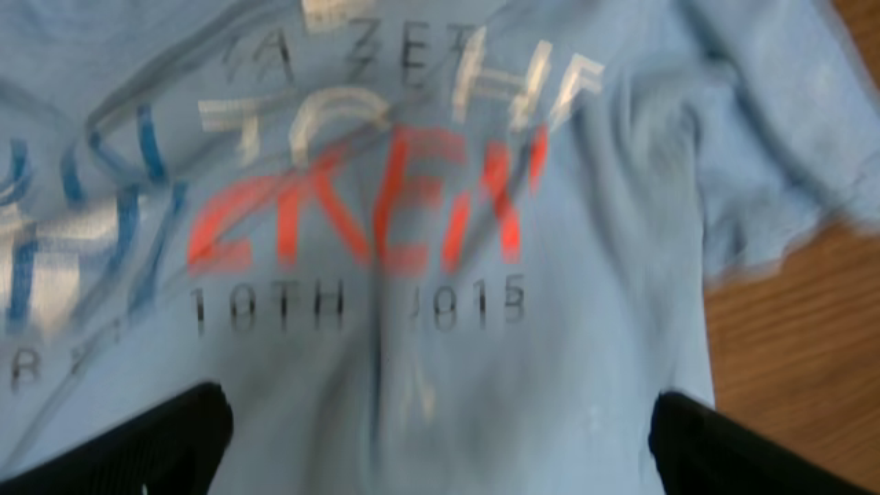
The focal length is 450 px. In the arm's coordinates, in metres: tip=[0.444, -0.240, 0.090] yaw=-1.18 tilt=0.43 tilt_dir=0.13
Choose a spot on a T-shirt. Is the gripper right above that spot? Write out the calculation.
T-shirt: pixel (380, 211)
Going straight down, the gripper lands at: (413, 319)
Gap right in the picture ≈ -0.015 m
Gap up in the picture ≈ 0.046 m
Picture right, in the arm's axes = (cos(yaw), sin(yaw)) = (cos(-1.18), sin(-1.18)) = (0.381, -0.925)
Picture up, in the arm's axes = (-sin(yaw), cos(yaw)) = (0.925, 0.381)
Move = gap right * picture right + gap up * picture up = -0.015 * (0.381, -0.925) + 0.046 * (0.925, 0.381) = (0.037, 0.031) m
Target = tip + move = (0.444, -0.240) + (0.037, 0.031) = (0.481, -0.209) m
Length of the move = sqrt(0.037^2 + 0.031^2) = 0.048 m
Lined up (within 0.02 m)? 0.048 >= 0.02, so no
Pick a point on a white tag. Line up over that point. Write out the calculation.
White tag: pixel (322, 22)
Going straight down, the gripper lands at: (413, 319)
Gap right in the picture ≈ -0.038 m
Gap up in the picture ≈ 0.121 m
Picture right, in the arm's axes = (cos(yaw), sin(yaw)) = (cos(-1.18), sin(-1.18)) = (0.381, -0.925)
Picture up, in the arm's axes = (-sin(yaw), cos(yaw)) = (0.925, 0.381)
Move = gap right * picture right + gap up * picture up = -0.038 * (0.381, -0.925) + 0.121 * (0.925, 0.381) = (0.097, 0.081) m
Target = tip + move = (0.444, -0.240) + (0.097, 0.081) = (0.541, -0.159) m
Length of the move = sqrt(0.097^2 + 0.081^2) = 0.126 m
Already lined up (within 0.02 m)? 0.126 >= 0.02, so no
